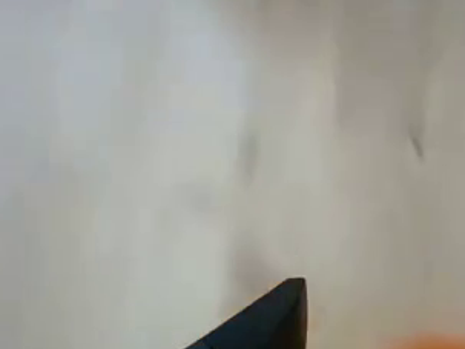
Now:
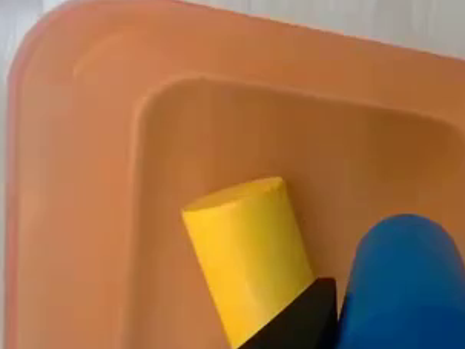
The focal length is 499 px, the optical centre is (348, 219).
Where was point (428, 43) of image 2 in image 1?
out of view
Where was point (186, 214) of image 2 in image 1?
out of view
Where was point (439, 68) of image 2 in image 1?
out of view
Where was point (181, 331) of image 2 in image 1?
out of view
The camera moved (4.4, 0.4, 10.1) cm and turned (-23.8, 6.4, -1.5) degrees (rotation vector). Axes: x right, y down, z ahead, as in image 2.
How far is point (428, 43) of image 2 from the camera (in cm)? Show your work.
Same point in image 1: out of view, so can't triangulate
Depth by eye ≈ 16.7 cm
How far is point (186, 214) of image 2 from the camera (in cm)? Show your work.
Same point in image 1: out of view, so can't triangulate
Depth by eye ≈ 13.9 cm
